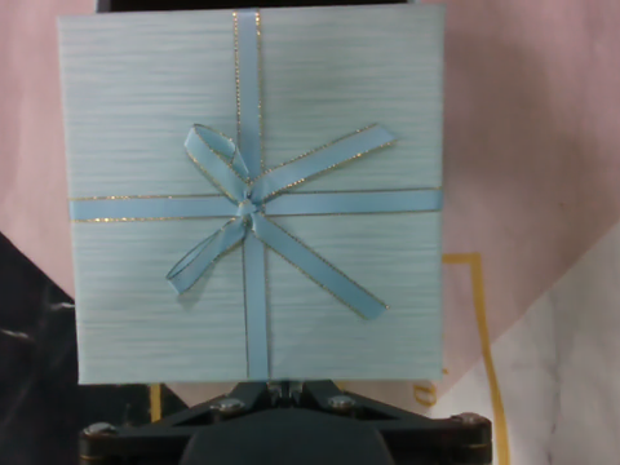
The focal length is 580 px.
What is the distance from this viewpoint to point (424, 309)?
0.237 m

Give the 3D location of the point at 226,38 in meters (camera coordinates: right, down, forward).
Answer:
(-0.032, -0.076, 0.226)

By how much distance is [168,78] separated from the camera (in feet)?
0.747

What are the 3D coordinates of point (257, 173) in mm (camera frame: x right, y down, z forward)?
(-21, -23, 231)

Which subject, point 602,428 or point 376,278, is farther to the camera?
point 602,428

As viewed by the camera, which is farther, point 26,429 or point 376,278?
point 26,429

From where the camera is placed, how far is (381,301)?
0.775 feet

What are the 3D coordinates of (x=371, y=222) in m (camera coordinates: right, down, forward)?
(0.025, -0.004, 0.234)

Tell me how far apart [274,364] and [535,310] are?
145 millimetres

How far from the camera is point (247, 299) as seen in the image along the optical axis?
238 millimetres

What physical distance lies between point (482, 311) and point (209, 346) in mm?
145

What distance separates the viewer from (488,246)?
1.020 ft

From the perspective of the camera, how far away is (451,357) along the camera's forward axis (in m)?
0.299

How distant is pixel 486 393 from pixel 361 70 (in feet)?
0.568

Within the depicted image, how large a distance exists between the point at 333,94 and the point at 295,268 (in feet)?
0.231

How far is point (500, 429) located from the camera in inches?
11.51

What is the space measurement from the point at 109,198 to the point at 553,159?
0.757 ft

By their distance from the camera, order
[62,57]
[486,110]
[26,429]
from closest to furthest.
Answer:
[62,57], [26,429], [486,110]

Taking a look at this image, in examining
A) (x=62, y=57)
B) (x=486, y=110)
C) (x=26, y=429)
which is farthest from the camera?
(x=486, y=110)

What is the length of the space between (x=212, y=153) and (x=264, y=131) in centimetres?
2.2

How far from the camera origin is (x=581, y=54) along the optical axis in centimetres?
33.2

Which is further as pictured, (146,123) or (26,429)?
(26,429)

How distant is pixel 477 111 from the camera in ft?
1.067
